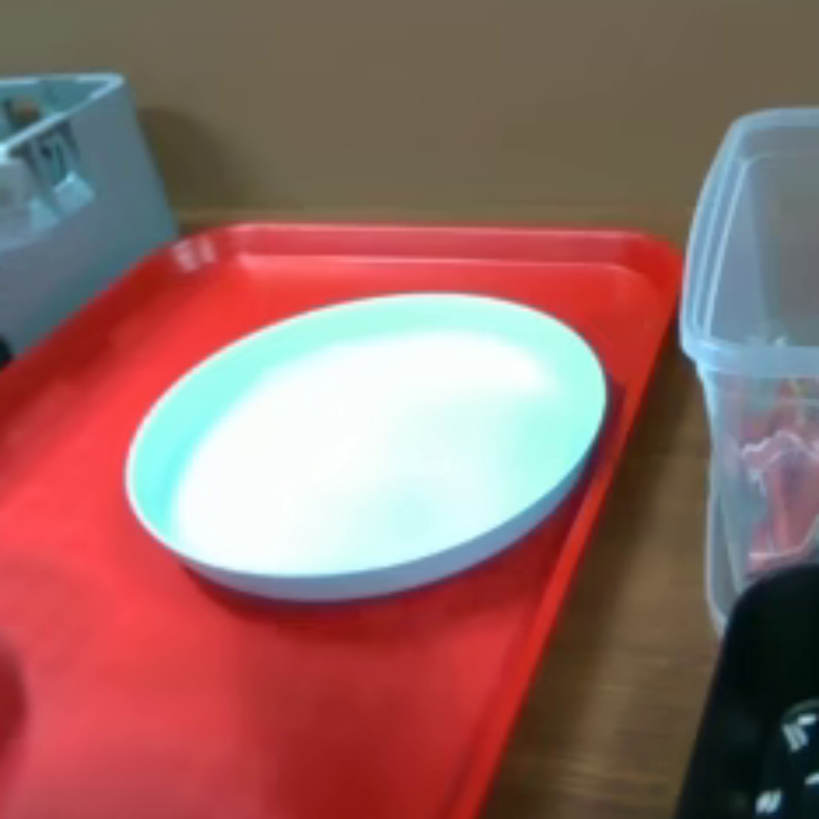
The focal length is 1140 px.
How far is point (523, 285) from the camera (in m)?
0.559
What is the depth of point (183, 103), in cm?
68.0
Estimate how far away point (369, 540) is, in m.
0.400
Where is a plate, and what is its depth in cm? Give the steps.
Location: (365, 446)
Endpoints: (127, 496), (608, 400)
Size in the image = sqrt((608 - 127)^2 + (496 - 400)^2) = 490 px
Physical size: about 18.5 cm
Depth = focal length * physical size / size in the image = 1140 * 18.5 / 490 = 43.0 cm
